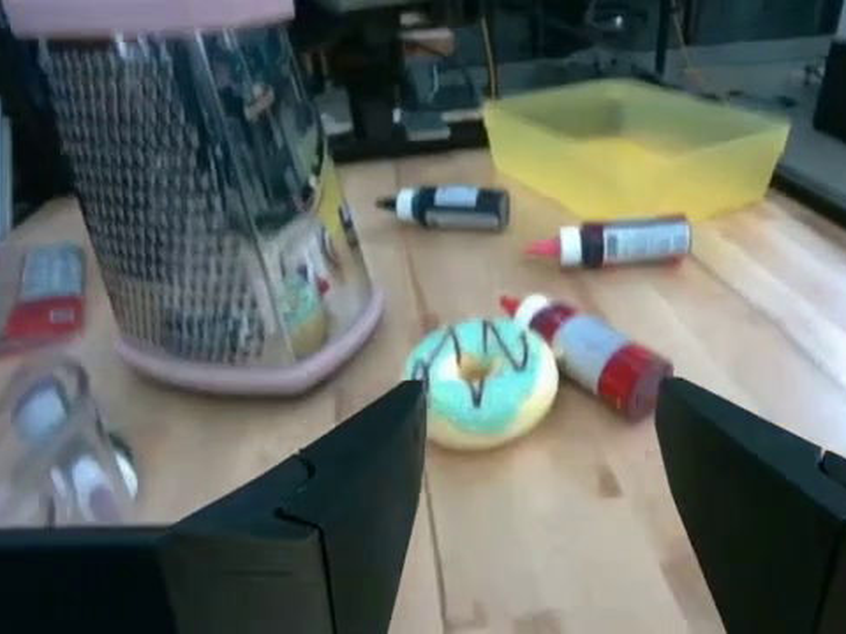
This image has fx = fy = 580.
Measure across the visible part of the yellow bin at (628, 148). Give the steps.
Real size ≈ 28.3 cm
Edges: (490, 149), (783, 149)
Size in pixels = 783 − 490 = 293 px
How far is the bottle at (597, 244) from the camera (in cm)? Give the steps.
Real size ≈ 12.1 cm
Edges: (526, 252), (689, 236)
Size in pixels = √((689 − 526)² + (252 − 236)²) = 164 px
Distance = focal length × real size ÷ size in pixels = 580 × 12.1 ÷ 164 = 42.8 cm
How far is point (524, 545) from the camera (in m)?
0.240
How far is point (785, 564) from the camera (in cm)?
6.9
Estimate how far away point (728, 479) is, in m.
0.081
